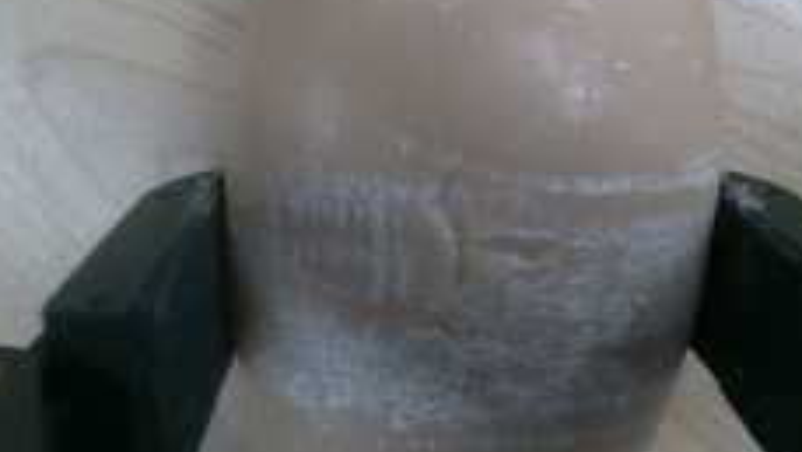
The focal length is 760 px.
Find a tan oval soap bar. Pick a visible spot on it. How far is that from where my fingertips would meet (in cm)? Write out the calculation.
Where the fingertips would meet: pixel (479, 243), depth: about 11.2 cm
Tan oval soap bar: pixel (474, 173), depth: about 7.0 cm
Ahead = object depth - fingertip depth = 7.0 - 11.2 = -4.2 cm
Right of the fingertips: about -0.4 cm
Down from the fingertips: about -0.9 cm
Total distance = sqrt(ahead^2 + right^2 + down^2) = sqrt((-4.2)^2 + (-0.4)^2 + (-0.9)^2) = 4.3 cm
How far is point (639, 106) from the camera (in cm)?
7.1
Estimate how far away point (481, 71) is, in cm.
6.8
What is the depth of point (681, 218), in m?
0.076
